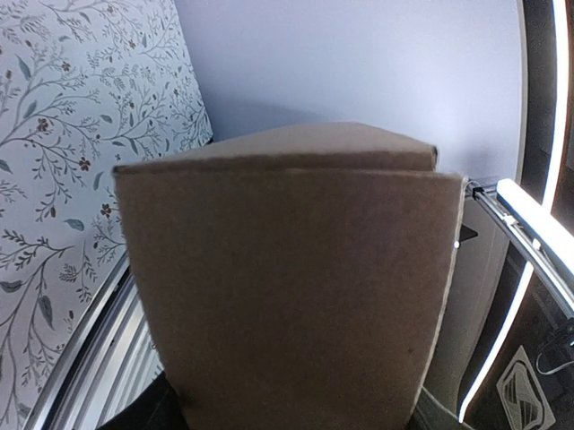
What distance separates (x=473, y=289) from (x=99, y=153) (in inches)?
144.64

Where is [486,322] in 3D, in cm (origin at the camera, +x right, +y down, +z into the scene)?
(259.5, 144.2, 315.5)

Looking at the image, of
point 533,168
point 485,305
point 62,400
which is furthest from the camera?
point 485,305

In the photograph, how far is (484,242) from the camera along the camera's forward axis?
8.609 feet

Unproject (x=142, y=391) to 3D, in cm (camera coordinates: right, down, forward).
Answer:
(-17.8, 22.6, 31.0)

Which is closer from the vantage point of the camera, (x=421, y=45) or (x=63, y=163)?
(x=63, y=163)

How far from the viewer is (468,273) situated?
2850 millimetres

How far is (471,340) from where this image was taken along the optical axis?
11.026ft

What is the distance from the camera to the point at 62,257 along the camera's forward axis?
0.819 feet

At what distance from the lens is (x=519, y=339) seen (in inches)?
95.47

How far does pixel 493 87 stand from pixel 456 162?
26.3 centimetres

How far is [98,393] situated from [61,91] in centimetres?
33.4

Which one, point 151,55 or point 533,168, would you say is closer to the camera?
point 151,55

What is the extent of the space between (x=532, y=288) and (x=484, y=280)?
0.81 meters

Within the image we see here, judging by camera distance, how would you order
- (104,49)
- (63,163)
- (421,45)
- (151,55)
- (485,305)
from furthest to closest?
(485,305)
(421,45)
(151,55)
(104,49)
(63,163)

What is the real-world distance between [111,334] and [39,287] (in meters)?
0.11

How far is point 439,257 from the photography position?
45mm

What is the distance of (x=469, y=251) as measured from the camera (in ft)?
8.85

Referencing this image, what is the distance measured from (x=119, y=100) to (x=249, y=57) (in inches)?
16.77

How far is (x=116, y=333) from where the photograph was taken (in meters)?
0.30

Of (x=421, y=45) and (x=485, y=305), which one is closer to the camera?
(x=421, y=45)

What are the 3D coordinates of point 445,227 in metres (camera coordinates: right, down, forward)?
(0.026, 0.003, 0.044)

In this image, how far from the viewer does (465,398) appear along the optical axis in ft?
9.65
